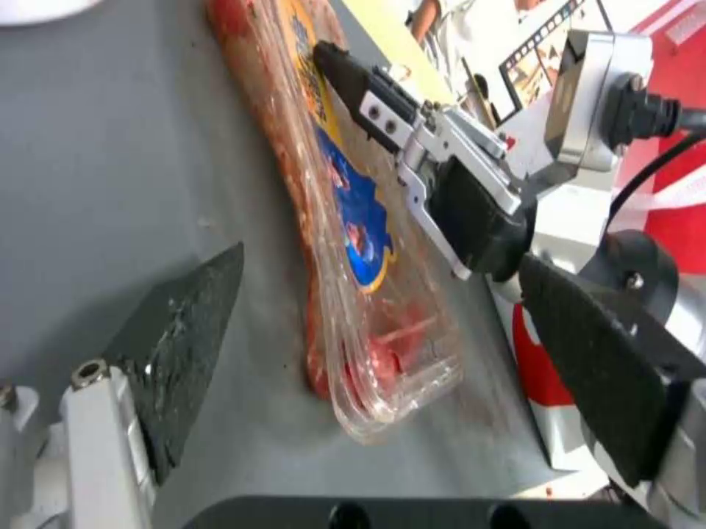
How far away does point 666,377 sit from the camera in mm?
73

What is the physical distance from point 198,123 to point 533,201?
0.529ft

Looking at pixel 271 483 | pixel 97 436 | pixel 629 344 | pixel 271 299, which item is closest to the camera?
pixel 97 436

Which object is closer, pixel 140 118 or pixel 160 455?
pixel 160 455

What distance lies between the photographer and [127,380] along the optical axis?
0.07 meters

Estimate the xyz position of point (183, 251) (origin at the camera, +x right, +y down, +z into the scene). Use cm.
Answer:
(-6.4, -0.4, 13.4)

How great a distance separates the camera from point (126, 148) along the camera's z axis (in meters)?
0.13

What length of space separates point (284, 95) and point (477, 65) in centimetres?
203.4

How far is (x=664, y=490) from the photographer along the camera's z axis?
0.07m

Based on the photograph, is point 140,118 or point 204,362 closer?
point 204,362

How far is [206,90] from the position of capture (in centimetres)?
17.8

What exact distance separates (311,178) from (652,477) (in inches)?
5.18

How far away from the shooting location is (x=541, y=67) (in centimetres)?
132.6

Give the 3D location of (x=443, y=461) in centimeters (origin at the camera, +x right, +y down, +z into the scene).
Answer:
(5.4, 8.6, 21.0)

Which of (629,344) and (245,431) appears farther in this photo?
(245,431)

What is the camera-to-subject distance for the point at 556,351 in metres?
0.11

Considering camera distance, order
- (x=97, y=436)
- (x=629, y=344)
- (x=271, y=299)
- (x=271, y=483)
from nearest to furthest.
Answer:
1. (x=97, y=436)
2. (x=629, y=344)
3. (x=271, y=483)
4. (x=271, y=299)

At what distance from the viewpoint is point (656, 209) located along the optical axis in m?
0.27

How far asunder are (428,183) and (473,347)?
16.8 cm

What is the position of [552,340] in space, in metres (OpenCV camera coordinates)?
(0.063, 0.017, 0.112)

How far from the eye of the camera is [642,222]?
0.28 meters

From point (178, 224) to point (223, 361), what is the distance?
0.143ft

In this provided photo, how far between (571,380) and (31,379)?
0.14 m
